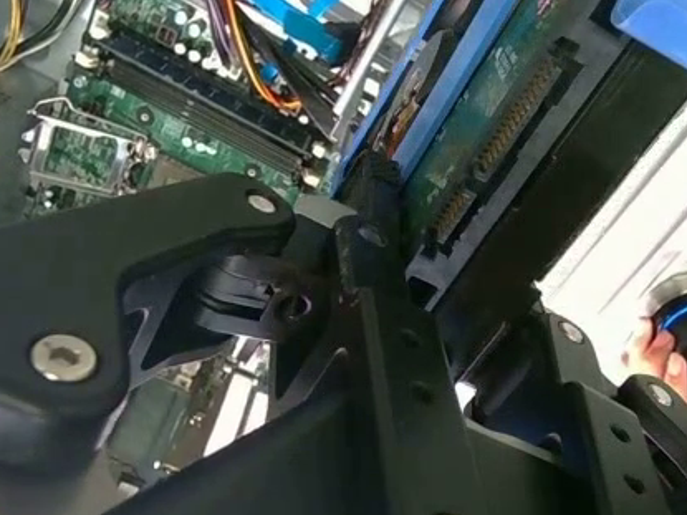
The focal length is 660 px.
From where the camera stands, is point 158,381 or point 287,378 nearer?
point 287,378

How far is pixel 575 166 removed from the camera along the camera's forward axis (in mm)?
107

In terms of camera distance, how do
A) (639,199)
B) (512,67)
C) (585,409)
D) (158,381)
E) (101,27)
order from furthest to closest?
(158,381) > (639,199) > (101,27) > (512,67) > (585,409)

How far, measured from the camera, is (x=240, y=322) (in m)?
0.112

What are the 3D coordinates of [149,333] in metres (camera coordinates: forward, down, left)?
(0.100, 0.011, 0.029)

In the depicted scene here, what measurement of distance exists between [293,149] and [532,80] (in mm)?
312

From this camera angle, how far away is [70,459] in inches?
2.65

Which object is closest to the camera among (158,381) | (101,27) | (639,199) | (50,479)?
(50,479)

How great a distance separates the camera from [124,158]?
0.435 metres

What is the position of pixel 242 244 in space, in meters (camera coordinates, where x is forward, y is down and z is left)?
(0.104, -0.002, 0.016)

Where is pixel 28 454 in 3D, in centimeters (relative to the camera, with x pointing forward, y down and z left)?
(6.5, 1.9, 3.0)

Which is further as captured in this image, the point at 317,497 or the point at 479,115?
the point at 479,115

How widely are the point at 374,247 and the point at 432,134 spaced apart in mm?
38

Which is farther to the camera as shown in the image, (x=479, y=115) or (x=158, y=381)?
(x=158, y=381)

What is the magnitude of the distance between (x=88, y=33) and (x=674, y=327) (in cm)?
42.1

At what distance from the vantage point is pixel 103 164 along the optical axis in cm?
44.6

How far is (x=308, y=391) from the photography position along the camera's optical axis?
98 mm

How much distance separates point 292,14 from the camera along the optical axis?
21.8 centimetres

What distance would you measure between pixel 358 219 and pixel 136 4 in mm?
324

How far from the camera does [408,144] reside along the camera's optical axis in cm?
15.0

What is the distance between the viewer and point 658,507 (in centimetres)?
7.8

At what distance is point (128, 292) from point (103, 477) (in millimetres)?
24

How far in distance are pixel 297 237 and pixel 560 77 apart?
0.171 feet
